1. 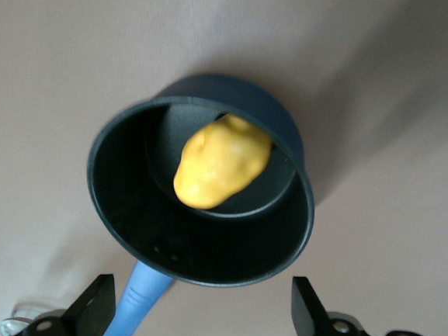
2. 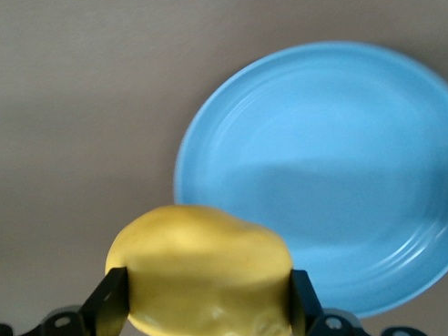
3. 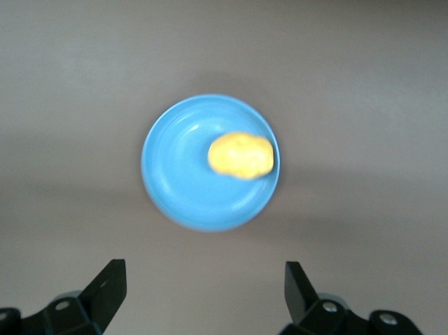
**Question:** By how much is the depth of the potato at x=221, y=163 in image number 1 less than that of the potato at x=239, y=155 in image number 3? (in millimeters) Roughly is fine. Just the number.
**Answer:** 132

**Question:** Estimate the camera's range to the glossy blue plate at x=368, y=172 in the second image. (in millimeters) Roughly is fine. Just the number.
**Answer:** 232

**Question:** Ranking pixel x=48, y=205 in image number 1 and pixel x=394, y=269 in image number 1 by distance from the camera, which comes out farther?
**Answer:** pixel x=48, y=205 in image number 1

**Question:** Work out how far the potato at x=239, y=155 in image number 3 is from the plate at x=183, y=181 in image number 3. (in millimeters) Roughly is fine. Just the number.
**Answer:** 103

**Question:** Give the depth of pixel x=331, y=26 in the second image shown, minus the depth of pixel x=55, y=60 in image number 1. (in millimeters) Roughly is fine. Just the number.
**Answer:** -65

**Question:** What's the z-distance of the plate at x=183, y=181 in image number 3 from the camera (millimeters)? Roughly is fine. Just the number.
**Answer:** 408

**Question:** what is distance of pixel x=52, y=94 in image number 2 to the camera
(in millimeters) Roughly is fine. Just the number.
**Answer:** 265

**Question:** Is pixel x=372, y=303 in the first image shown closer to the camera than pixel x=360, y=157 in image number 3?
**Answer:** Yes

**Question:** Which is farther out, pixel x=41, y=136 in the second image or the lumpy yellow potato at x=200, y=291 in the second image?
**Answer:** pixel x=41, y=136 in the second image

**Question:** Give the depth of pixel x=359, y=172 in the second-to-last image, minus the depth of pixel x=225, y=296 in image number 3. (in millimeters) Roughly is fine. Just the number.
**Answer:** -214

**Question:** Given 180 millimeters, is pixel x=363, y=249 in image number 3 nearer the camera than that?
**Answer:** No

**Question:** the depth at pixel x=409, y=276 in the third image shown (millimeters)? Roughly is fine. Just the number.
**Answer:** 442

